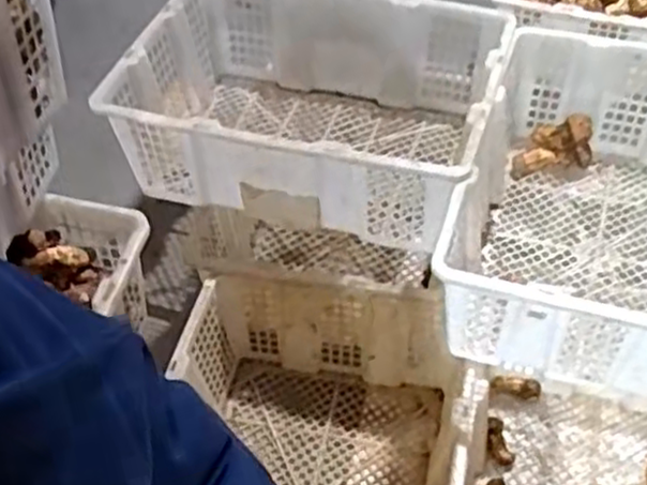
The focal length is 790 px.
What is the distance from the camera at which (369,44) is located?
1.196 meters

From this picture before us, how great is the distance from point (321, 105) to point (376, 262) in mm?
258

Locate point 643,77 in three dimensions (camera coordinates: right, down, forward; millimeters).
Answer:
(433, -221, 1095)

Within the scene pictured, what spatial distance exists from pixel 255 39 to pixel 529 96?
426mm

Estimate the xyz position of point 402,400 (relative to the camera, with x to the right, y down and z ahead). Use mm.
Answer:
(109, 221, 1082)

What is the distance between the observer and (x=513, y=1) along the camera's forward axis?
1172 mm

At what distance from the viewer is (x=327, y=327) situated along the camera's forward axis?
1050 millimetres

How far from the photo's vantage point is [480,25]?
1129mm

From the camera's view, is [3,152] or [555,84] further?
[555,84]

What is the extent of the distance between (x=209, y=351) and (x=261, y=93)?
453mm

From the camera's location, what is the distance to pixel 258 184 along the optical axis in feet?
3.344

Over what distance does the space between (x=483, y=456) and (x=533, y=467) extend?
2.63 inches

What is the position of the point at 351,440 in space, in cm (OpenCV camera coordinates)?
(3.8, 26.6, 104.2)

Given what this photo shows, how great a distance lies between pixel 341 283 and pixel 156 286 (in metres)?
0.391

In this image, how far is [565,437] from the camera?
3.405 ft

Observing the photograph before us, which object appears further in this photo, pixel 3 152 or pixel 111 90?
pixel 111 90

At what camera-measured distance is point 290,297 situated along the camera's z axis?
1011 mm

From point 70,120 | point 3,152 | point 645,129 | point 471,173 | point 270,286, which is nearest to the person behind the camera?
point 3,152

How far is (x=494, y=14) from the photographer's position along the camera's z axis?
111.2 centimetres

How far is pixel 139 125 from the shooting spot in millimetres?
1001

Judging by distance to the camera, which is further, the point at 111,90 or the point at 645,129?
the point at 645,129

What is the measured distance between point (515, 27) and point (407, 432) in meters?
0.560

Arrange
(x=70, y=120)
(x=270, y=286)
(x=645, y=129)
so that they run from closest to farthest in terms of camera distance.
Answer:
(x=270, y=286) → (x=645, y=129) → (x=70, y=120)
